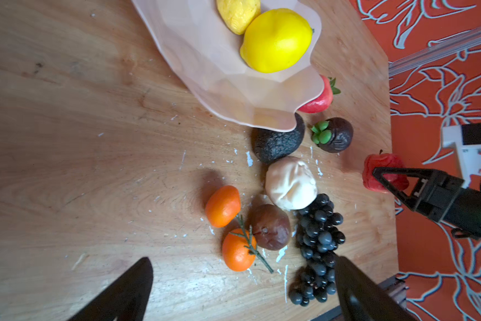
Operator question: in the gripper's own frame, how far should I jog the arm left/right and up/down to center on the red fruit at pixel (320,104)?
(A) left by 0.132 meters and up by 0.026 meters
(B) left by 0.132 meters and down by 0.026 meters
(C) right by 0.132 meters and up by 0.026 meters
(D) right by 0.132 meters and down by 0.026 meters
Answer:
(C)
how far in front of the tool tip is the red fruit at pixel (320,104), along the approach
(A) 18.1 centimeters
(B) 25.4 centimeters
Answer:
(B)
